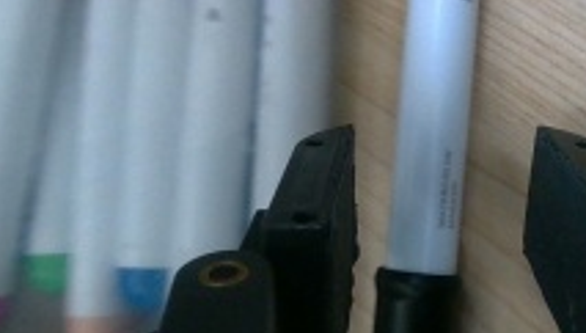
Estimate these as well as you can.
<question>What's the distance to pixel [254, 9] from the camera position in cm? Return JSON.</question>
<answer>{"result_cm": 13.2}</answer>
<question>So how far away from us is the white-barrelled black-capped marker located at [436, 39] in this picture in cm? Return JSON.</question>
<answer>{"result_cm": 11.5}</answer>
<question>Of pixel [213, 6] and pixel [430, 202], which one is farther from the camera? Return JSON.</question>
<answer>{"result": "pixel [213, 6]"}</answer>
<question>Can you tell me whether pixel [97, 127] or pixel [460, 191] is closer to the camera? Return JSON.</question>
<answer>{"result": "pixel [460, 191]"}</answer>
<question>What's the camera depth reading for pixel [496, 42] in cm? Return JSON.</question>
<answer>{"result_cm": 12.4}</answer>
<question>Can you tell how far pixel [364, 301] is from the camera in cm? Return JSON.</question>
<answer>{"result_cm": 13.2}</answer>
